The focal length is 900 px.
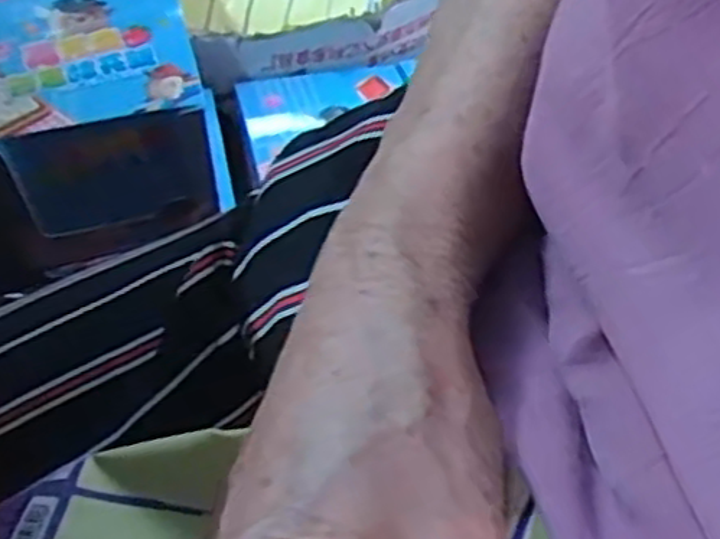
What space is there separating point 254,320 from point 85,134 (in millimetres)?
298

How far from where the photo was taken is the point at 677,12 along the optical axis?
0.545 feet

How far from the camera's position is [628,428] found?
7.69 inches

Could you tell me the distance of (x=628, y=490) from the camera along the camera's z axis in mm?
195

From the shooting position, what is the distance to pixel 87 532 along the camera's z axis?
0.298 metres

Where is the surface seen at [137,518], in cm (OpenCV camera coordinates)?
(-7.3, 8.2, 29.9)

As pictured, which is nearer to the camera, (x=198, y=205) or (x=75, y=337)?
(x=75, y=337)

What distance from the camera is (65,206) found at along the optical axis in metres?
0.593

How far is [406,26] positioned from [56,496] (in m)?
0.585

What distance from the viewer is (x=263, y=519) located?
0.180 meters

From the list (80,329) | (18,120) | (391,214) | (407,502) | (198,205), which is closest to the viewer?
(407,502)

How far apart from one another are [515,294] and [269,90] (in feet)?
1.859

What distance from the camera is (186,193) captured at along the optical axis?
0.620 meters

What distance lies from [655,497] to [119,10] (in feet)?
1.657

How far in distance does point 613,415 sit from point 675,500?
2.2 centimetres

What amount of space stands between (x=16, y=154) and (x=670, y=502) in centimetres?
47.0

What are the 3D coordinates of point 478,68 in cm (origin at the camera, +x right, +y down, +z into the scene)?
(3.2, -5.4, 24.0)

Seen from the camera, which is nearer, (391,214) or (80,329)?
(391,214)

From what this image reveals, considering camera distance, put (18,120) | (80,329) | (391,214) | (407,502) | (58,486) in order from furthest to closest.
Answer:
1. (18,120)
2. (80,329)
3. (58,486)
4. (391,214)
5. (407,502)

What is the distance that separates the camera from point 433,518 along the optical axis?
0.184 metres

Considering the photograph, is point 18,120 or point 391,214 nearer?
point 391,214

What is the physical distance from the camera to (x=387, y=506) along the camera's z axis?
7.18 inches

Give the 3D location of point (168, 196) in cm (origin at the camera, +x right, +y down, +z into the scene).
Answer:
(-13.2, -5.0, 61.7)
